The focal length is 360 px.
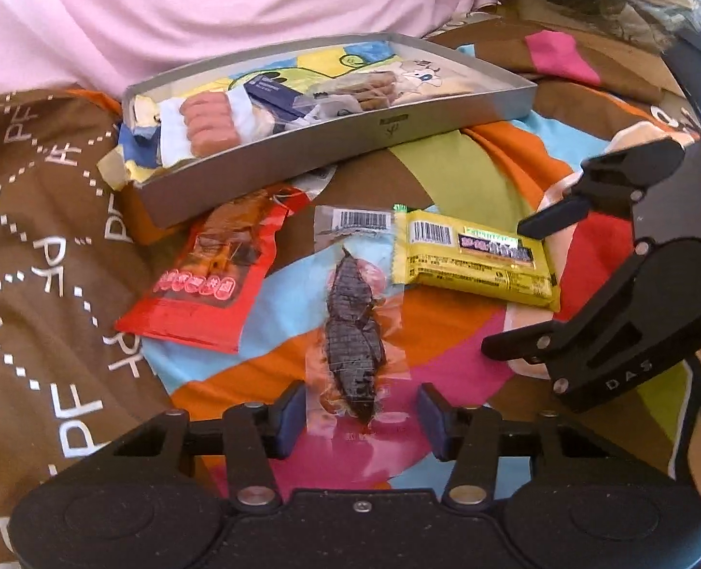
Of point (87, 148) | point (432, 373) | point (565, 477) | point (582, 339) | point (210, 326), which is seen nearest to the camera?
point (565, 477)

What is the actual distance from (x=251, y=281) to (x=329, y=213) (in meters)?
0.069

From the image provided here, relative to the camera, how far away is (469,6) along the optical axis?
1.448ft

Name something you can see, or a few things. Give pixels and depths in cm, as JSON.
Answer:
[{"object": "dark dried snack", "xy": [354, 339], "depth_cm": 16.8}, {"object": "grey tray", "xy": [339, 141], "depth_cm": 21.7}, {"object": "red snack pouch", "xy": [209, 276], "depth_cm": 17.0}, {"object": "yellow snack bar", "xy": [474, 266], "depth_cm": 19.9}]

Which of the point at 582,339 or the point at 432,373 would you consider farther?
the point at 432,373

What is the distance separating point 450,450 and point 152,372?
0.138 meters

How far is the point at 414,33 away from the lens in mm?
437

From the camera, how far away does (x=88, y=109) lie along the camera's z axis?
0.205 metres

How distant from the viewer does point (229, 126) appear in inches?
8.11

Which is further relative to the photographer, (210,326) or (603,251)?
(603,251)

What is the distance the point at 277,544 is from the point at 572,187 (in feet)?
0.762

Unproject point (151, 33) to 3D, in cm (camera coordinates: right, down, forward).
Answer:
(-22.6, -28.8, 28.8)

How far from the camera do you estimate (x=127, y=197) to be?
0.657ft

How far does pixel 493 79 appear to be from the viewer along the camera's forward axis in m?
0.322

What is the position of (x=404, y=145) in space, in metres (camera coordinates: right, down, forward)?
(0.040, -0.104, 0.253)

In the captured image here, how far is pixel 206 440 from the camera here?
87mm

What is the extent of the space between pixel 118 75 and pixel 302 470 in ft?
1.371

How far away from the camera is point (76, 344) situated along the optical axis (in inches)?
5.18
